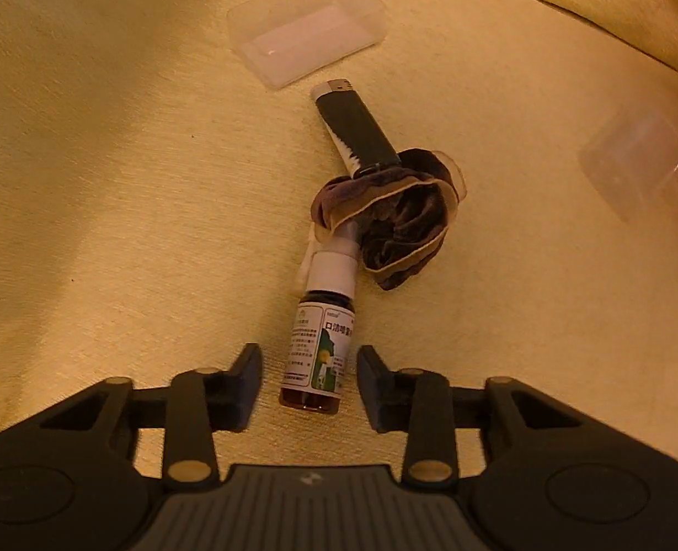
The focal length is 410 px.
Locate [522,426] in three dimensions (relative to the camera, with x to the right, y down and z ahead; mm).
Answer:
(37, 31, 74)

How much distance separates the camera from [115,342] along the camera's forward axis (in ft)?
0.557

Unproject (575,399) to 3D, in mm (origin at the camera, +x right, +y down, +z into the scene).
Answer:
(115, 61, 171)

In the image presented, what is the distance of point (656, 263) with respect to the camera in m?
0.197

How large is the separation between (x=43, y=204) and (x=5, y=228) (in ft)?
0.086

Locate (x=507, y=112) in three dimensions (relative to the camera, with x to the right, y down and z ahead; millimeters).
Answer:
(104, -96, 223)

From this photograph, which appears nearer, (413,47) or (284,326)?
(284,326)

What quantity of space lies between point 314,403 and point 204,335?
0.059m

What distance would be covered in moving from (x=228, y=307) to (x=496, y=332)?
122mm

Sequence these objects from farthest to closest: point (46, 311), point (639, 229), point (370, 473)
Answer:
1. point (639, 229)
2. point (46, 311)
3. point (370, 473)

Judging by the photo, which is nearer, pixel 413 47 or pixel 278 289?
pixel 278 289

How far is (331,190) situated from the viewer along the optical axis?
0.152 metres

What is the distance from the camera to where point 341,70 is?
0.223m

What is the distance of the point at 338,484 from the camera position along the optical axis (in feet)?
0.200

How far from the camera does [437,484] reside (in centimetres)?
6.1

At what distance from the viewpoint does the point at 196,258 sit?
184mm

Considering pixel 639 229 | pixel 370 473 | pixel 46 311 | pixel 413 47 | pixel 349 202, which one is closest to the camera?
pixel 370 473

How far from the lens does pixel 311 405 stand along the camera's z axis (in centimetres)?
14.8

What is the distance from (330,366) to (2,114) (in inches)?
6.46

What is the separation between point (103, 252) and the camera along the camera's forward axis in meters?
0.182

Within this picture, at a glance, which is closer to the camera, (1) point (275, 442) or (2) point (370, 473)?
(2) point (370, 473)

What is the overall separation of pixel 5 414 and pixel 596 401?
295 millimetres
